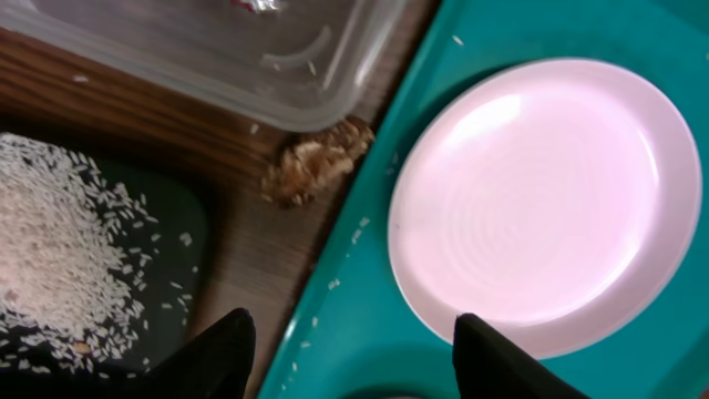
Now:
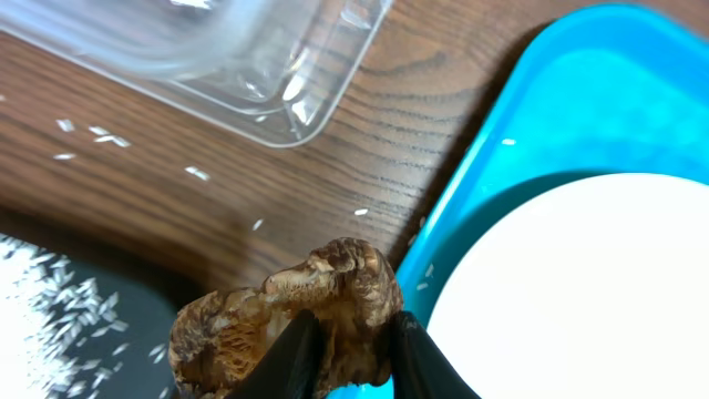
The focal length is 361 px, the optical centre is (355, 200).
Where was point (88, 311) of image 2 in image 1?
[126, 207]
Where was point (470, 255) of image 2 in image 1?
[427, 141]
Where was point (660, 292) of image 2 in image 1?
[584, 163]
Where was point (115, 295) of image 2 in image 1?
[145, 193]
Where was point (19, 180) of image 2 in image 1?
[47, 103]
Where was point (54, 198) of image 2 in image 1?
[80, 117]
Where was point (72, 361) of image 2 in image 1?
[121, 246]
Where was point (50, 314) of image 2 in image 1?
[97, 211]
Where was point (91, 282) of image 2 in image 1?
[124, 184]
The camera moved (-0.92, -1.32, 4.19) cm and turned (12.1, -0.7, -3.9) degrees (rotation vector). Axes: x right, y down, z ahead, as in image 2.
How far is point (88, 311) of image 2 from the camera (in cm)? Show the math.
Match in image 1: (126, 207)
Lens distortion: small
Corrected for the turn = (126, 207) rotated by (-12.1, 0.7, 3.9) degrees = (125, 268)
Disparity in y = 268 - 311 = -43 px
Pixels from centre = 268 - 200 = 68 px
Depth = (focal length * move down - pixels from centre * move ahead) / disparity = (361 * (-1.32) - 68 * 4.19) / (-43) = (-476.52 - 284.92) / (-43) = -761.44 / (-43) = 17.7 cm
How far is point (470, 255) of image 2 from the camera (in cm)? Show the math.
Match in image 1: (427, 141)
Lens distortion: small
Corrected for the turn = (427, 141) rotated by (-12.1, 0.7, 3.9) degrees = (432, 223)
Disparity in x = 432 - 470 = -38 px
Pixels from centre = 432 - 355 = 77 px
Depth = (focal length * move right - pixels from centre * move ahead) / disparity = (361 * (-0.92) - 77 * 4.19) / (-38) = (-332.12 - 322.63) / (-38) = -654.75 / (-38) = 17.2 cm
